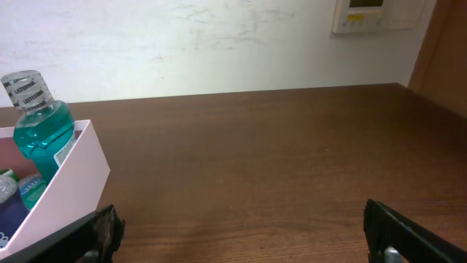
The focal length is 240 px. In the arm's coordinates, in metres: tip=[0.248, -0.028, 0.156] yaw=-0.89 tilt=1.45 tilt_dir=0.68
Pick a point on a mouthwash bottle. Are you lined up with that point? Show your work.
Mouthwash bottle: at (44, 138)
Spot straight below the gripper: below the picture
Gap right in the picture ≈ -0.193 m
Gap up in the picture ≈ 0.137 m
Picture right, in the arm's axes = (cos(yaw), sin(yaw)) = (cos(-0.89), sin(-0.89)) = (0.629, -0.777)
Picture up, in the arm's axes = (-sin(yaw), cos(yaw)) = (0.777, 0.629)
Move = gap right × picture right + gap up × picture up = -0.193 × (0.629, -0.777) + 0.137 × (0.777, 0.629) = (-0.015, 0.236) m
New position = tip + move = (0.248, -0.028) + (-0.015, 0.236) = (0.233, 0.208) m
Length of the move = √((-0.015)² + 0.236²) = 0.236 m
Lined up (within 0.02 m)? 0.236 ≥ 0.02, so no
